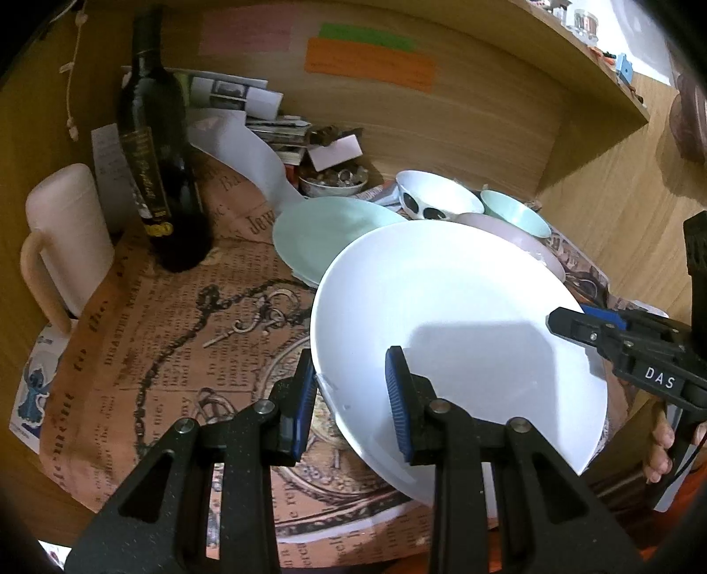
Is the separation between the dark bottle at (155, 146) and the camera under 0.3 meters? Yes
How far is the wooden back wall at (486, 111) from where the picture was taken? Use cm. 37.4
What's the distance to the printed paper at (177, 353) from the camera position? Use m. 0.174
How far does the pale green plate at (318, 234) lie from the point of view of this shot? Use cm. 32.1
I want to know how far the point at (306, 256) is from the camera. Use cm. 28.5
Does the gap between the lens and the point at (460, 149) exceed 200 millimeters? Yes
